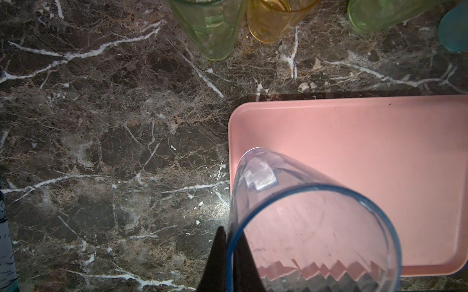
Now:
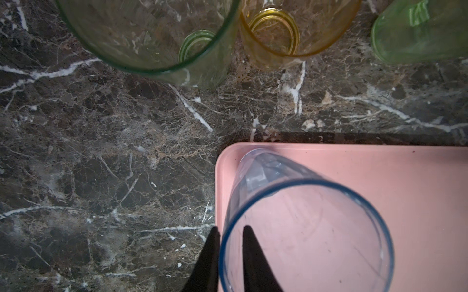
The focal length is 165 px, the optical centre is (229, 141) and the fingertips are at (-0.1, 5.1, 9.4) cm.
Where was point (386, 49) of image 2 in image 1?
[360, 20]
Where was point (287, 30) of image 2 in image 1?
[279, 5]
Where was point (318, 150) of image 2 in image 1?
[312, 107]
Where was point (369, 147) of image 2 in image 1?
[353, 101]
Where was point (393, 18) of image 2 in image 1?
out of view
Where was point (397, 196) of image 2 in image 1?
[380, 143]
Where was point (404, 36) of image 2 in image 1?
[371, 7]
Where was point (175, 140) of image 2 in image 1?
[191, 106]
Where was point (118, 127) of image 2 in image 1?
[142, 98]
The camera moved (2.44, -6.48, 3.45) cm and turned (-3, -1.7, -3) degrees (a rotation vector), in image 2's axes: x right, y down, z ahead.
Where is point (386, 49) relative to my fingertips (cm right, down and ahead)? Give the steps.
Same point in image 1: (360, 20)
Lens distortion: small, but non-square pixels can throw off triangulation
Estimated depth ~ 17.5 cm
Right of the camera ~ 16.9 cm
Down from the camera ~ -9.1 cm
Offset = (right, down, depth) - fingertips = (16.9, -9.1, 17.5) - (-0.1, 5.1, 9.4) = (17.0, -14.2, 8.1) cm
If I closed now, would that point be between the fingertips? no
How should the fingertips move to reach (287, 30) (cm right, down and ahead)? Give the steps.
Same point in image 1: (279, 5)
Lens distortion: small, but non-square pixels can throw off triangulation
Estimated depth ~ 19.4 cm
Right of the camera ~ 6.9 cm
Down from the camera ~ -12.2 cm
Offset = (right, down, depth) - fingertips = (6.9, -12.2, 19.4) - (-0.1, 5.1, 9.4) = (7.0, -17.3, 10.0) cm
If I closed now, would that point be between the fingertips? no
